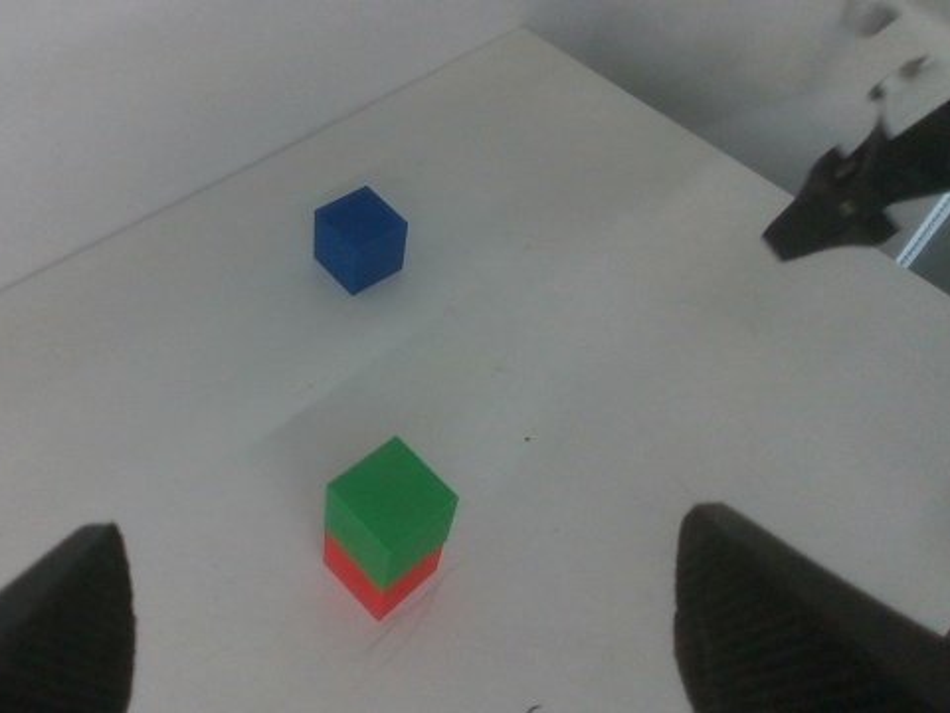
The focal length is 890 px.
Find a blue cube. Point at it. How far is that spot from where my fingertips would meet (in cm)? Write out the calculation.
Where the fingertips would meet: pixel (417, 576), depth ≈ 11.9 cm
Blue cube: pixel (359, 236), depth ≈ 68.0 cm
Forward = object depth − fingertip depth = 68.0 − 11.9 = 56.1 cm
Right of the fingertips ≈ -2.7 cm
Down from the fingertips ≈ -12.3 cm
Distance = √(forward² + right² + down²) = √(56.1² + (-2.7)² + (-12.3)²) = 57.5 cm
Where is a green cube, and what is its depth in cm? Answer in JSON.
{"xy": [394, 494], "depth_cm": 48.3}
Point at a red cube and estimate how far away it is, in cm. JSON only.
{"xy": [353, 577], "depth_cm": 53.2}
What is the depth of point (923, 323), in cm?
70.1
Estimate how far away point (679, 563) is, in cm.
11.7
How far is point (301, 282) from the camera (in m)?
0.716
